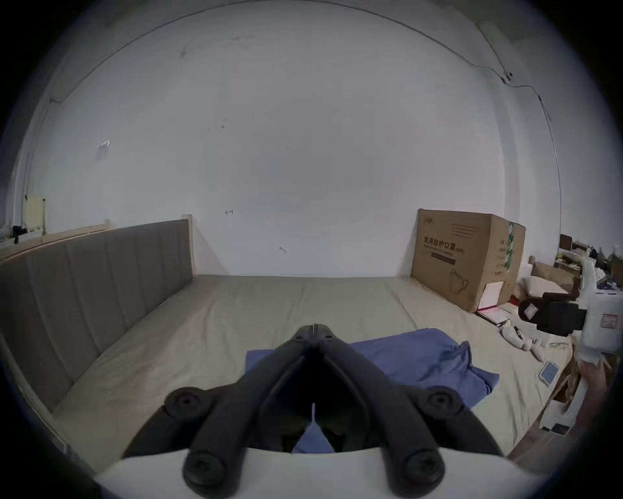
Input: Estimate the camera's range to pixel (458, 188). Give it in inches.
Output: 45.9 in
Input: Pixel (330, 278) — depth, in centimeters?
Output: 114.0 cm
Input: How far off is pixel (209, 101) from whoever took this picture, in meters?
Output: 0.834 m
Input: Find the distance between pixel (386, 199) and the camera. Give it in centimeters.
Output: 112.0 cm
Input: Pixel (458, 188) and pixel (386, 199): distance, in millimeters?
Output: 759 mm
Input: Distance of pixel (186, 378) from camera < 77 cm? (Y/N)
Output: Y
